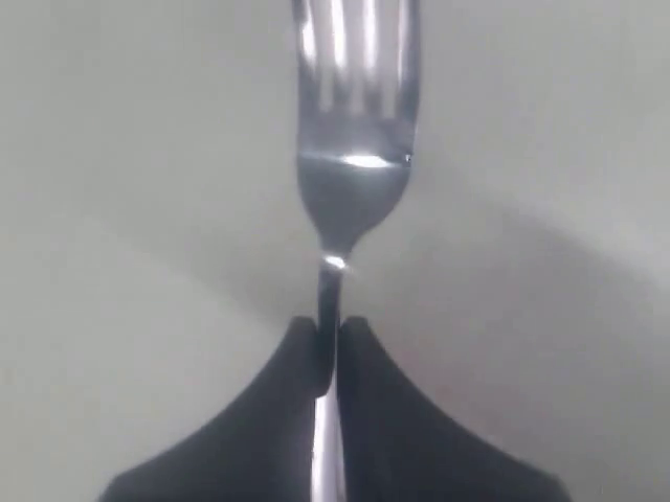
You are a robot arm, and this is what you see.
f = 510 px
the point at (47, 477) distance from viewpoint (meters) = 0.258
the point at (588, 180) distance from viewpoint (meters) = 0.164
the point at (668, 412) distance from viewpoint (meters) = 0.165
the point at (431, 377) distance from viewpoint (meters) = 0.189
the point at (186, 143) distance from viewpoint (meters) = 0.210
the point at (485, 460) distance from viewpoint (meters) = 0.062
